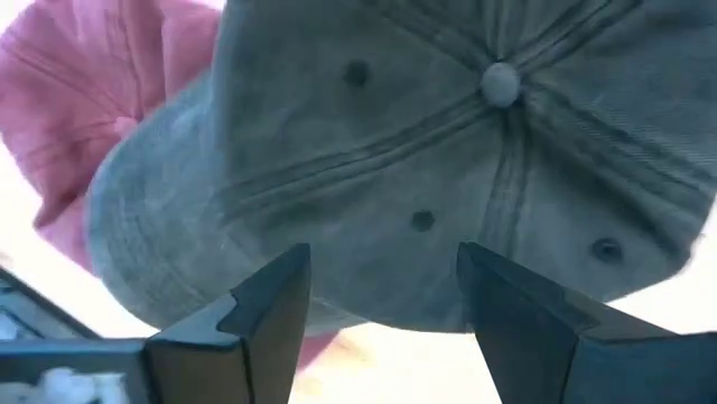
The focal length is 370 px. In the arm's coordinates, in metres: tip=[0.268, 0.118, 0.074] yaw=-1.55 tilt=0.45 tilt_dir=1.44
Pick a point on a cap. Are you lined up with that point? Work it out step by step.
Cap: at (392, 129)
Where the gripper would land: (392, 264)
Error right in the image ≈ -0.003 m
Error up in the image ≈ 0.039 m
Image right, in the arm's axes = (cos(yaw), sin(yaw)) = (cos(-1.55), sin(-1.55)) = (0.021, -1.000)
Image up, in the arm's axes = (-sin(yaw), cos(yaw)) = (1.000, 0.021)
Move = error right × image right + error up × image up = -0.003 × (0.021, -1.000) + 0.039 × (1.000, 0.021) = (0.039, 0.004) m
New position = tip + move = (0.268, 0.118) + (0.039, 0.004) = (0.307, 0.122) m
Length of the move = √(0.039² + 0.004²) = 0.039 m
Lined up (within 0.02 m)? 0.039 ≥ 0.02, so no
